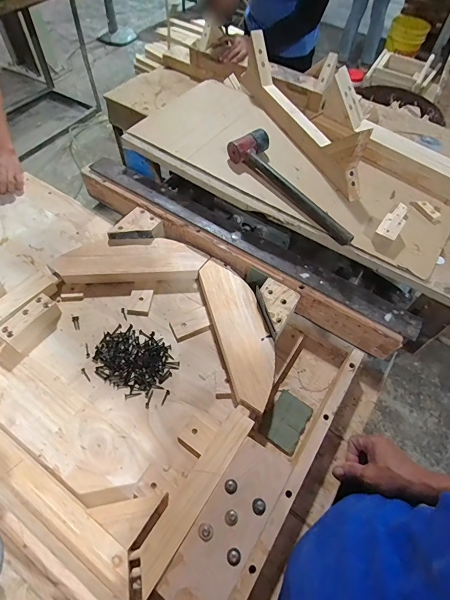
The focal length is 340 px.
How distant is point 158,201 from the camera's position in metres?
0.764

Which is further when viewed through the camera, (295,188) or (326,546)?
(295,188)

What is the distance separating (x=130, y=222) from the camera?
750mm

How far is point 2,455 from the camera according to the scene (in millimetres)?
515

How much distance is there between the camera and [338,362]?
0.688 m

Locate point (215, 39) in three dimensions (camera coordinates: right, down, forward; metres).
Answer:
(-0.036, -0.929, 1.217)

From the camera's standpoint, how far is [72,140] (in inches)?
88.62

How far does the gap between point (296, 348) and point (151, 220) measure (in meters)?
0.415

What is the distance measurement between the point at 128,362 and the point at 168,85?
1134mm

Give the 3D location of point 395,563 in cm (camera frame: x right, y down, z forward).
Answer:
(13.9, 21.5, 27.8)

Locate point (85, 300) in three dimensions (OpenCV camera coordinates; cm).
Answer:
(-29.0, 0.1, 70.8)

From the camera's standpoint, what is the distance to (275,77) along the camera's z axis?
3.846ft

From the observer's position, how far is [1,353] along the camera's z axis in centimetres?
64.0

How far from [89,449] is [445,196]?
32.55 inches

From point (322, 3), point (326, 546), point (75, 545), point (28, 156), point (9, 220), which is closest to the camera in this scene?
point (326, 546)

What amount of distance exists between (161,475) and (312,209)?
0.537 m

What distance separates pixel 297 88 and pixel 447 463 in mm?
1540

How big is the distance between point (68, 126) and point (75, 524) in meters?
2.605

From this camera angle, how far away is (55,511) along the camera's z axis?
478 mm

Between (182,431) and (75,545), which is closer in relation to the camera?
(75,545)

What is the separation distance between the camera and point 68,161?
223.8cm

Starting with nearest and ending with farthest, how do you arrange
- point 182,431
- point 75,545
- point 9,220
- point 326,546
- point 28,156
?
point 326,546
point 75,545
point 182,431
point 9,220
point 28,156

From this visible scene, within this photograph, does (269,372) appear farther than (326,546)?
Yes
